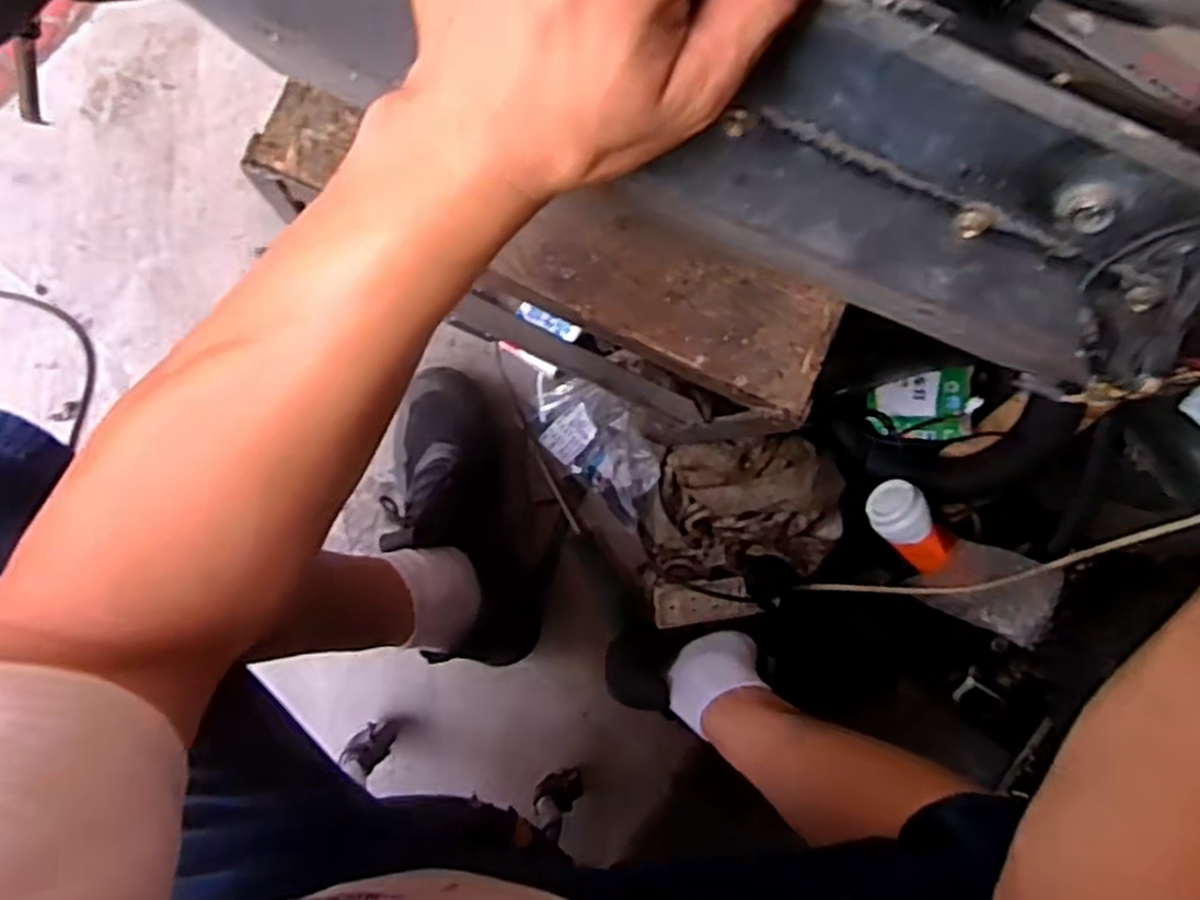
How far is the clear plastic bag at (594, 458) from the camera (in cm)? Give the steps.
Endpoints: (536, 380), (655, 488)
True size ≈ 16.5 cm
Apparent size = √((655 - 536)² + (488 - 380)²) = 161 px
Focal length ≈ 810 px
Depth = focal length · true size / apparent size = 810 · 16.5 / 161 = 83.0 cm
